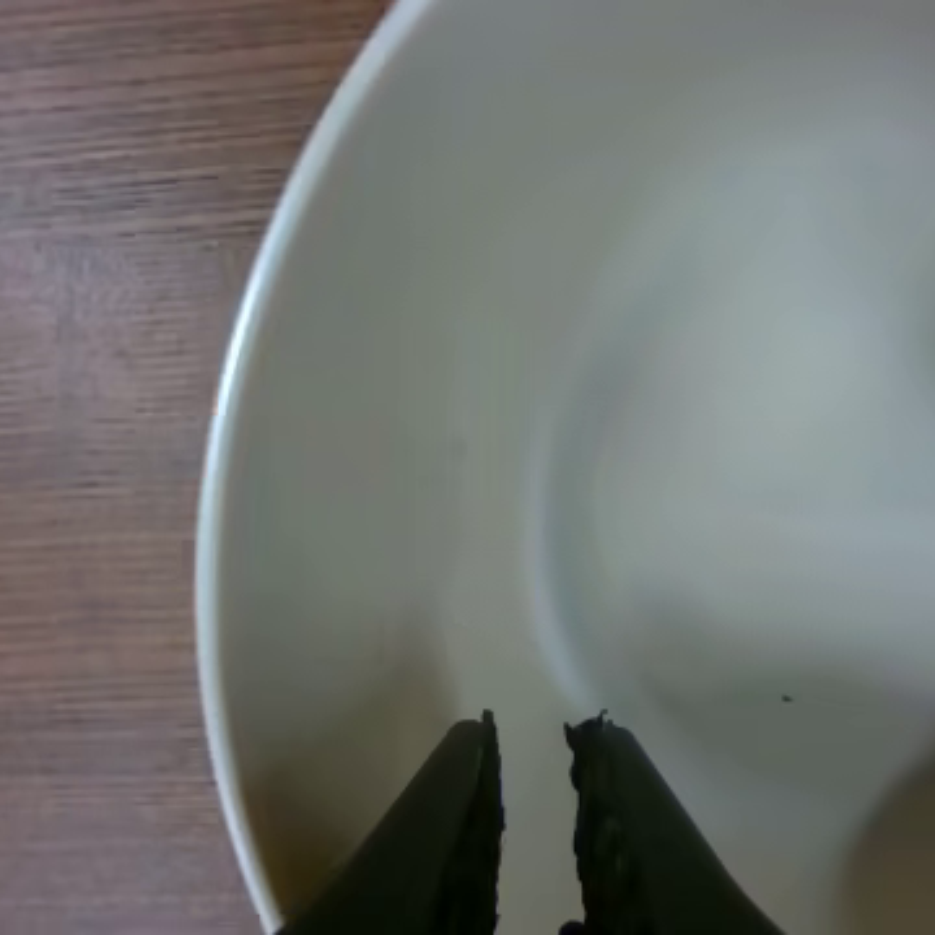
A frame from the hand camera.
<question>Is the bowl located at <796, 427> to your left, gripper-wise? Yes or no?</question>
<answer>no</answer>
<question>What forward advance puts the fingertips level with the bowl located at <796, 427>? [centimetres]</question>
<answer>6.1 centimetres</answer>
